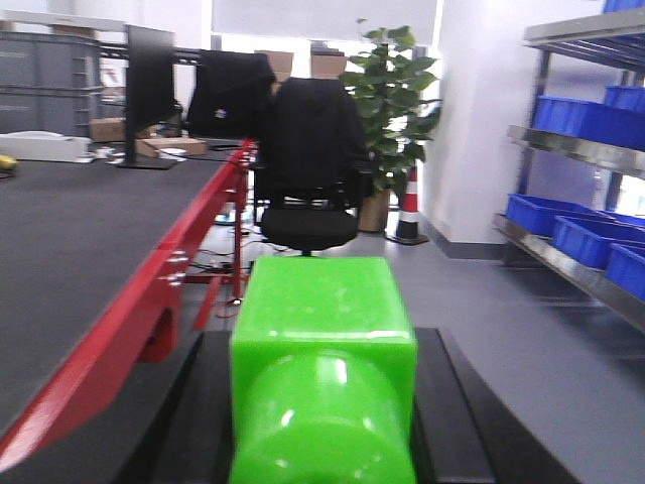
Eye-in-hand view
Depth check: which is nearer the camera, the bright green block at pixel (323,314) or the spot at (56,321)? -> The bright green block at pixel (323,314).
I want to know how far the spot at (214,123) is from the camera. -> 300.0 cm.
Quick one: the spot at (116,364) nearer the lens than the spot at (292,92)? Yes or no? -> Yes.
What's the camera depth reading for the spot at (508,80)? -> 344.6 cm.
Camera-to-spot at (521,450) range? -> 7.7 cm.
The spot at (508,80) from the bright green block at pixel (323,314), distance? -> 374.8 cm.
